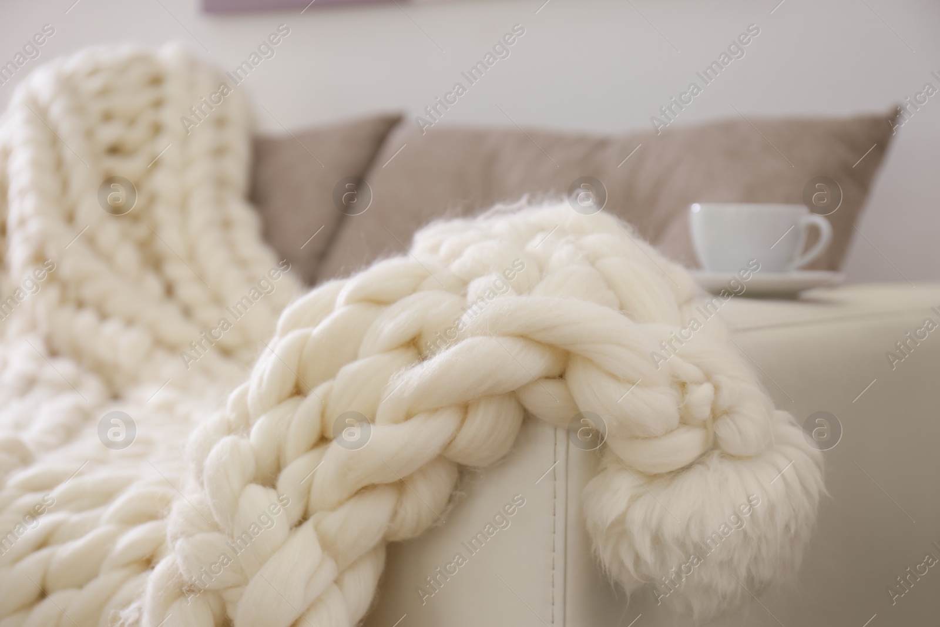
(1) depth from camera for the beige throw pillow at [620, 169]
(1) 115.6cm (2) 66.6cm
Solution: 1
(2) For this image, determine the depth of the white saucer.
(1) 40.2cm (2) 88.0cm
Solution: 2
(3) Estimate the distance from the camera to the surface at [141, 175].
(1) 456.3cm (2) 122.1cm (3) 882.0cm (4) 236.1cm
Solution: 2
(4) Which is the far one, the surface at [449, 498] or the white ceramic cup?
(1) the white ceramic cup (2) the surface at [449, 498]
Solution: 1
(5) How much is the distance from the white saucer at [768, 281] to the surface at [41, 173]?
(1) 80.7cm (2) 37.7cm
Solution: 1
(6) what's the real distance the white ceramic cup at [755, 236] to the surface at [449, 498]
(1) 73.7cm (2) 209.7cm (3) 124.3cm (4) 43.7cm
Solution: 4
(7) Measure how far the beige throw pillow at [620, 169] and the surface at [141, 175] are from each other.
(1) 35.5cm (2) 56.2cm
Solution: 2
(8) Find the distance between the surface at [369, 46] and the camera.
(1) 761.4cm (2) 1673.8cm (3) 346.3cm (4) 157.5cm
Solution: 4
